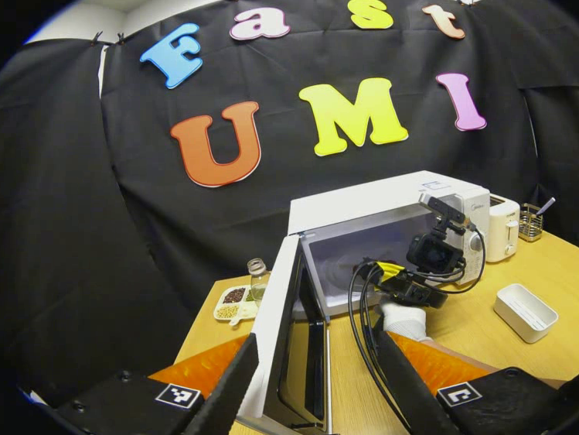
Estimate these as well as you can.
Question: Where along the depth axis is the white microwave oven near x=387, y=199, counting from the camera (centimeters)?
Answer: 47.9

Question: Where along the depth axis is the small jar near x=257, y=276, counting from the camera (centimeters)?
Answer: 42.7

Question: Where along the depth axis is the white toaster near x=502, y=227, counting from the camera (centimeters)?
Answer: 43.1

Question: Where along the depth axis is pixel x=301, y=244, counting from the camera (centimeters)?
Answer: 43.0

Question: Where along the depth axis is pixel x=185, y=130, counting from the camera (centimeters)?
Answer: 77.8

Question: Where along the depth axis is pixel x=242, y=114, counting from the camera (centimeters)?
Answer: 78.3

